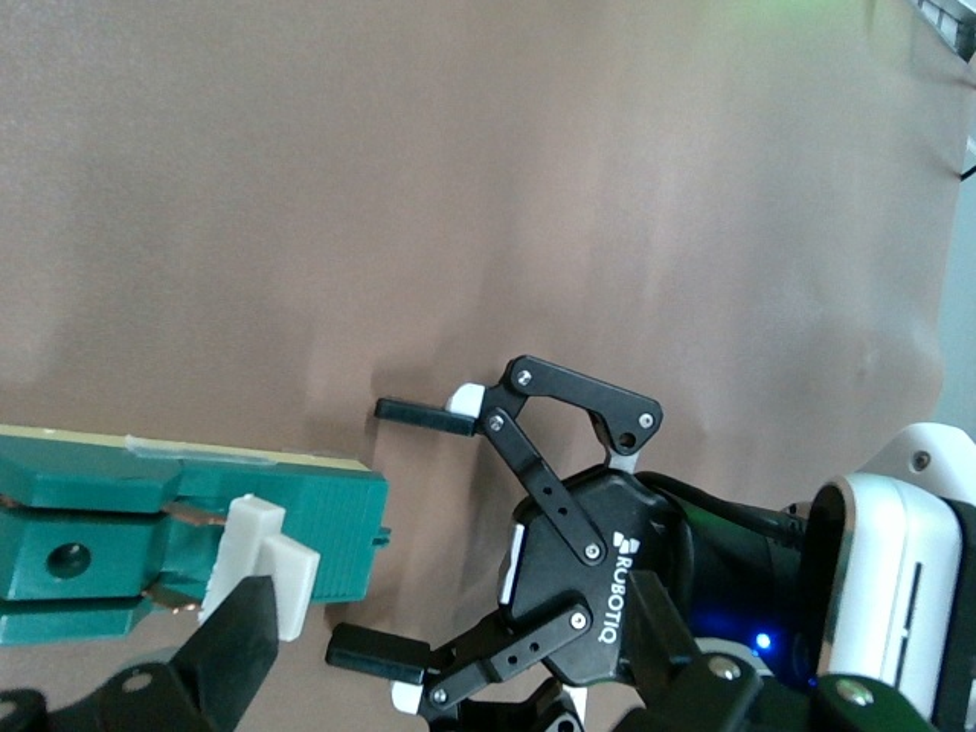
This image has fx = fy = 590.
In image terms, is the white toggle at (263, 552) left of the end effector?
[a] No
[b] Yes
b
In the wrist camera's image, what's the vertical gap between the white toggle at (263, 552) and the gripper's pointing direction?
1.5cm up.
